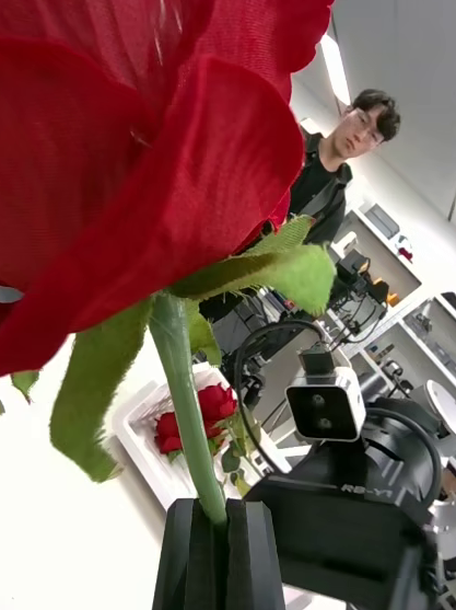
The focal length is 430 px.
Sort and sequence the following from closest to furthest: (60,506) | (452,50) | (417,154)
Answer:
(60,506)
(452,50)
(417,154)

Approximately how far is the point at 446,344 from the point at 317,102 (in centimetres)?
331.8

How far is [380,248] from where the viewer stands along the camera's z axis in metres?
5.188

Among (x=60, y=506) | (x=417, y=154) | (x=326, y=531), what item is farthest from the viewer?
(x=417, y=154)

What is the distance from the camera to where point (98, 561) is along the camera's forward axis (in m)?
0.488

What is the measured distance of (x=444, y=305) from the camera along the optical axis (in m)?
4.962

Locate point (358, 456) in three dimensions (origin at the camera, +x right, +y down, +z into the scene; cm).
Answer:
(8.5, 9.9, 28.4)

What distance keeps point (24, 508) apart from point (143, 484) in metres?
0.209

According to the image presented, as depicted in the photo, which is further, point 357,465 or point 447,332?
point 447,332

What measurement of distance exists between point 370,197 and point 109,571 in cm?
554.4

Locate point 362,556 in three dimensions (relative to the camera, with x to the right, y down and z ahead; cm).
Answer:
(7.4, 13.9, 23.7)

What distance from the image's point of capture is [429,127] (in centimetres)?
419.0

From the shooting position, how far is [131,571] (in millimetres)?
517

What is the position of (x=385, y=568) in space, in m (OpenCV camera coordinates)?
(0.084, 0.140, 0.229)

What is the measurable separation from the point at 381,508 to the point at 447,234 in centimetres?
568.3

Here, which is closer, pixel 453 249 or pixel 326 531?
pixel 326 531

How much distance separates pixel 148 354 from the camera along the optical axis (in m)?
0.933

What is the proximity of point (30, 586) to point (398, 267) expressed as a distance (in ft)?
17.291

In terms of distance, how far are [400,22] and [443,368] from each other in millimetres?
3519

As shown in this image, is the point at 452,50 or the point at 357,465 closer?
the point at 357,465

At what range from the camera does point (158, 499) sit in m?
0.641

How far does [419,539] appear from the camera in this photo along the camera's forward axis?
0.231 metres

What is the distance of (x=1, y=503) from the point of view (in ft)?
1.458
